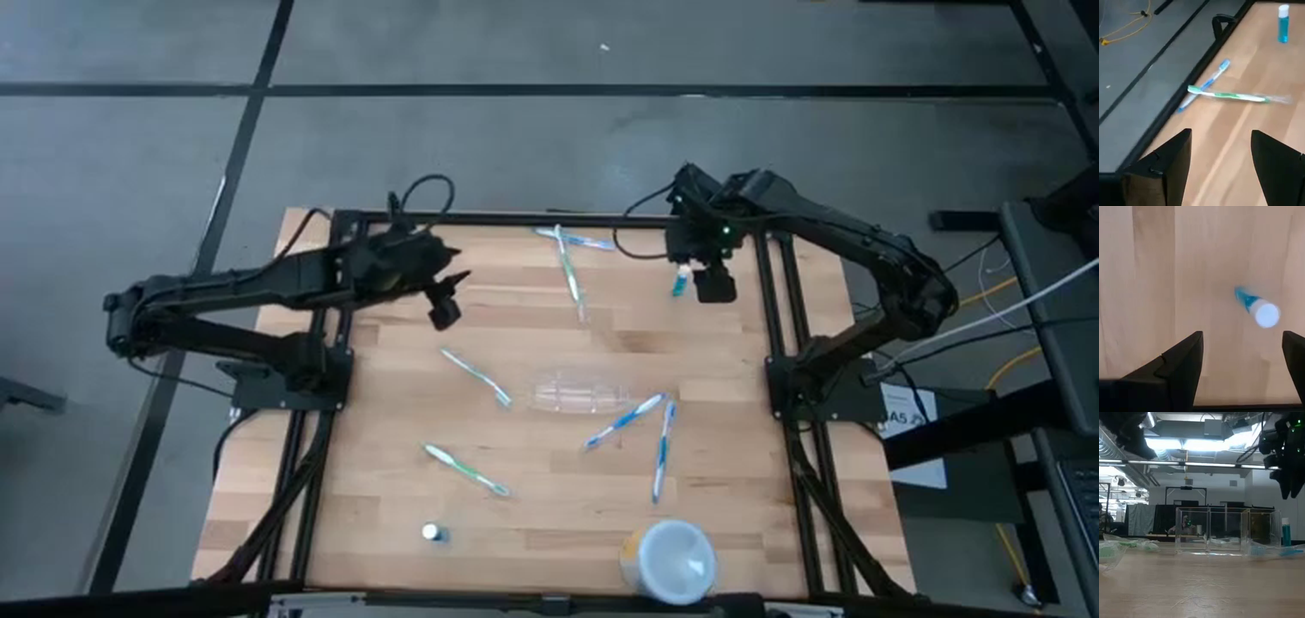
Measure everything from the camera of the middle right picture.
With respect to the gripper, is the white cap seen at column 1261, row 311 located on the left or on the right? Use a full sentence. To line up with the white cap seen at column 1261, row 311, the gripper must shift right.
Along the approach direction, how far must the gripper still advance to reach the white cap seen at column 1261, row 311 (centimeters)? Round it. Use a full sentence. The forward distance from the fingertips along the gripper's axis to the white cap seen at column 1261, row 311 is 5 cm.
